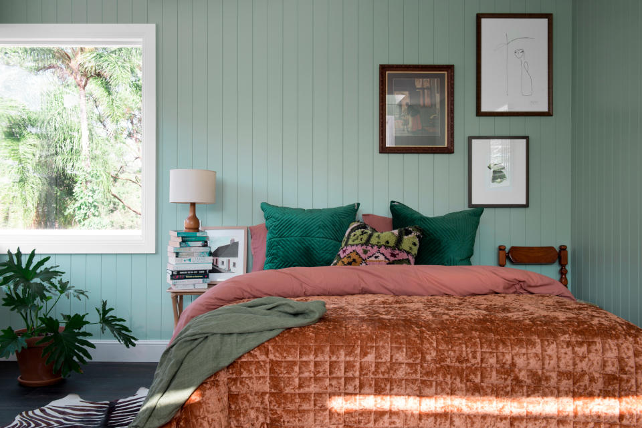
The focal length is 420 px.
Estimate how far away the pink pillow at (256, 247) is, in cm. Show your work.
Edge pixels: (257, 224), (260, 270)
True size ≈ 33.3 cm
Size in the image = √((260 − 257)² + (270 − 224)²) = 46 px
Distance from the camera = focal length × true size ÷ size in the image = 420 × 33.3 ÷ 46 = 304.0 cm
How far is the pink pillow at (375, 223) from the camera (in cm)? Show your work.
Edge pixels: (362, 220), (392, 226)
True size ≈ 21.8 cm
Size in the image = √((392 − 362)² + (226 − 220)²) = 31 px
Distance from the camera = focal length × true size ÷ size in the image = 420 × 21.8 ÷ 31 = 295.4 cm
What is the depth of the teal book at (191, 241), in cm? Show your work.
Edge pixels: (169, 241), (207, 241)
True size ≈ 26.1 cm
Size in the image = 207 − 169 = 38 px
Distance from the camera = focal length × true size ÷ size in the image = 420 × 26.1 ÷ 38 = 288.5 cm
